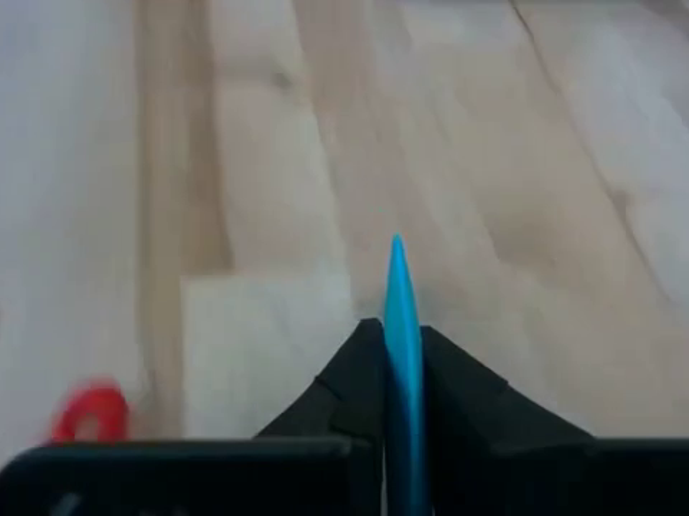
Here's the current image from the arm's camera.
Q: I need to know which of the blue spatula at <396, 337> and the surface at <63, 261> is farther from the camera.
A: The surface at <63, 261>
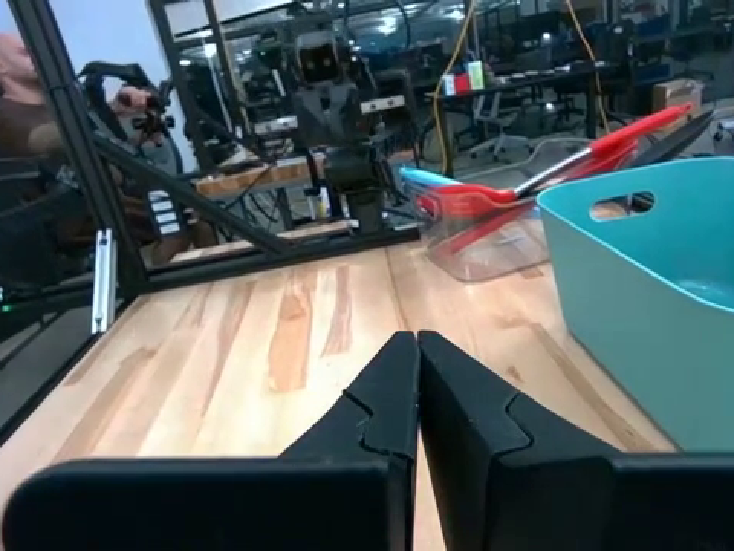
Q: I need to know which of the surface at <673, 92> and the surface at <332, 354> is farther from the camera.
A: The surface at <673, 92>
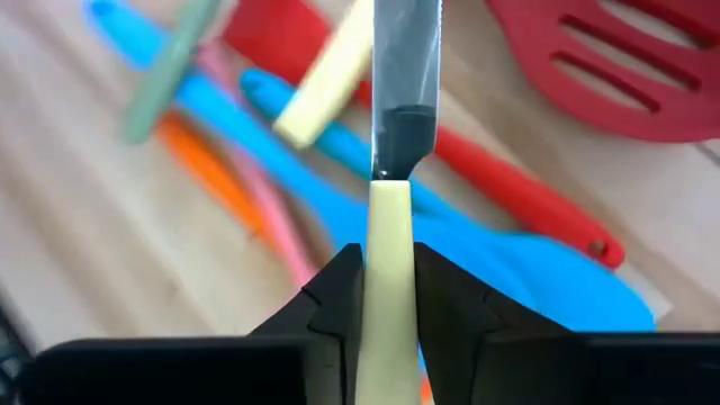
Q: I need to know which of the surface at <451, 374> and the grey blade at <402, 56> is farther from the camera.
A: The grey blade at <402, 56>
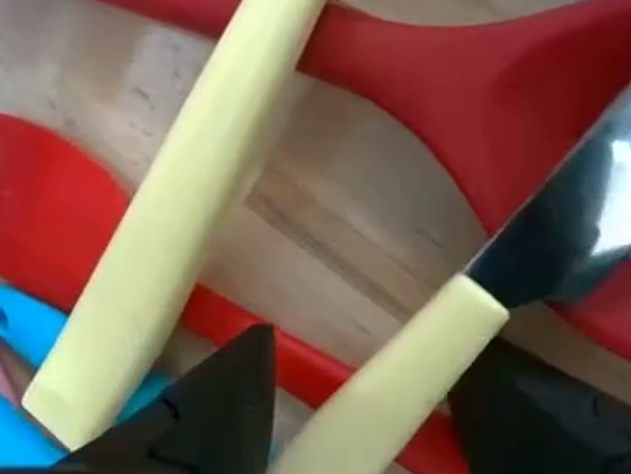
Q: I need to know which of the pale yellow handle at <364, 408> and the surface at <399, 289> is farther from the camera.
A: The surface at <399, 289>
